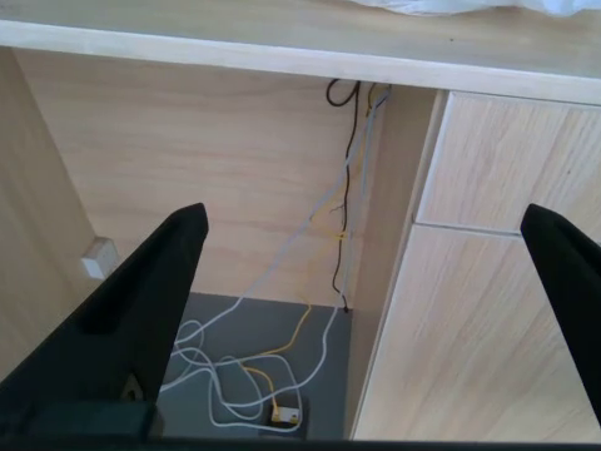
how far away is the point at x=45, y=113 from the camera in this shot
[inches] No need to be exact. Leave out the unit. 39
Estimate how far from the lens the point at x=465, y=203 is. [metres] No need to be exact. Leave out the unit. 0.37
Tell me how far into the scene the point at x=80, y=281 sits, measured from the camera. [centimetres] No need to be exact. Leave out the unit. 118
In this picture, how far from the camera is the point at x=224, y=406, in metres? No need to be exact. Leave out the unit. 1.10
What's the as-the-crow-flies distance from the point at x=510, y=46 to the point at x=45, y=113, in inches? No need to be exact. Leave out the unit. 40
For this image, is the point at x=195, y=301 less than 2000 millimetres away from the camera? Yes
